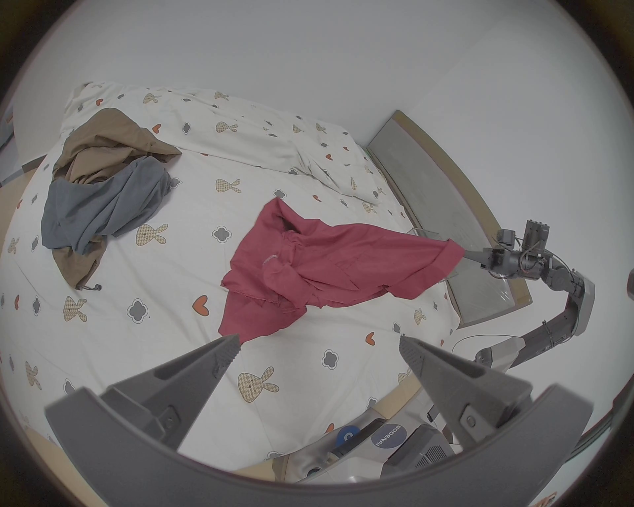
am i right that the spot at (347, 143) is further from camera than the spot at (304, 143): Yes.
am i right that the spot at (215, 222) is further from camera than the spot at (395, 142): No.
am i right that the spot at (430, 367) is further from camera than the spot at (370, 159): No.
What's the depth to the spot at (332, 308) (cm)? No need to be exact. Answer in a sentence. The camera's distance to the spot at (332, 308) comes out to 45 centimetres.
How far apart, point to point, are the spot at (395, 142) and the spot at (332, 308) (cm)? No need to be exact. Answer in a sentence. Taking depth into account, the spot at (395, 142) and the spot at (332, 308) are 126 centimetres apart.
